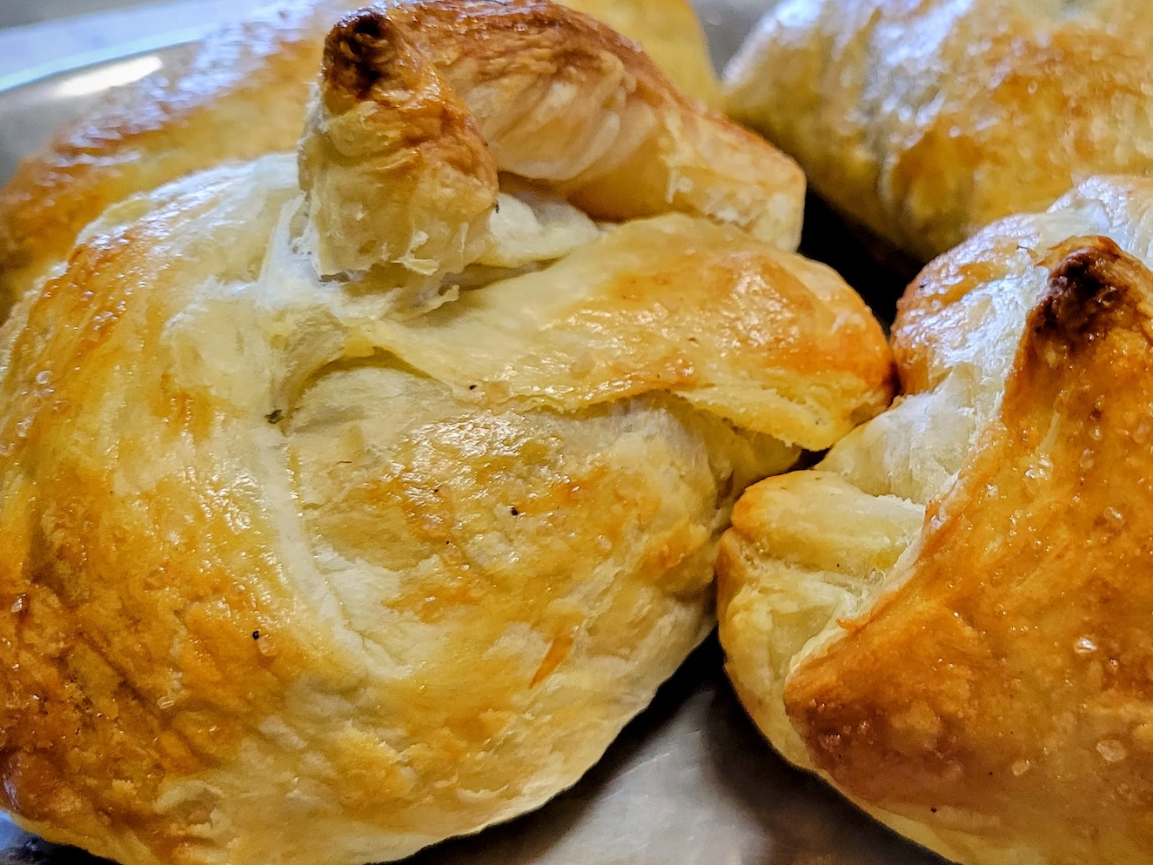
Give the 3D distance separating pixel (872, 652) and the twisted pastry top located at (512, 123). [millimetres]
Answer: 85 mm.
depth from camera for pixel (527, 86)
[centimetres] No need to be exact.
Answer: 24 cm.
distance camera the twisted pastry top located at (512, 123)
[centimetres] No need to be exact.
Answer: 24 cm.
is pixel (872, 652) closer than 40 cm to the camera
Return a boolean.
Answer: True
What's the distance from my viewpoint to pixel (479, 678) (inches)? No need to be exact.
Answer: 9 in.
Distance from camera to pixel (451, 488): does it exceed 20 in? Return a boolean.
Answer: False
